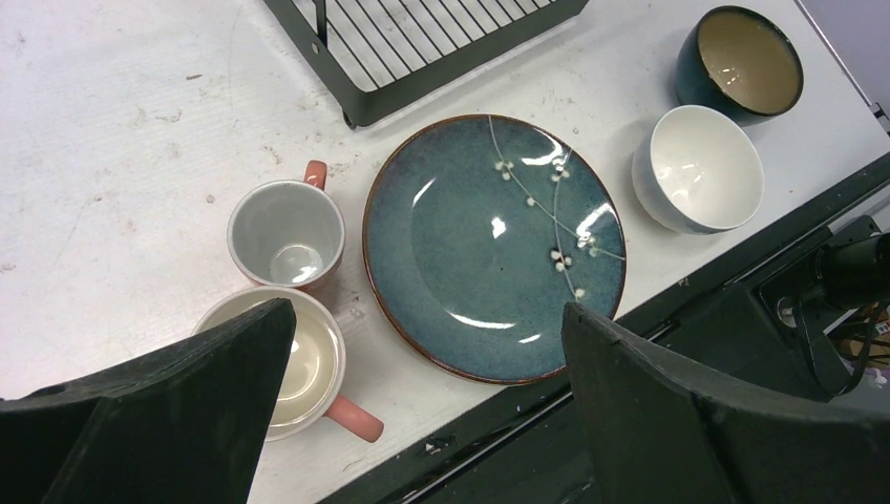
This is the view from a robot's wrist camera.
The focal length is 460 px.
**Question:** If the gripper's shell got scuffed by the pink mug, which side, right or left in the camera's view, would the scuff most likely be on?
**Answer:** left

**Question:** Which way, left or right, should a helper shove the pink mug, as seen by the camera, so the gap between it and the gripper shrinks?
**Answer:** right

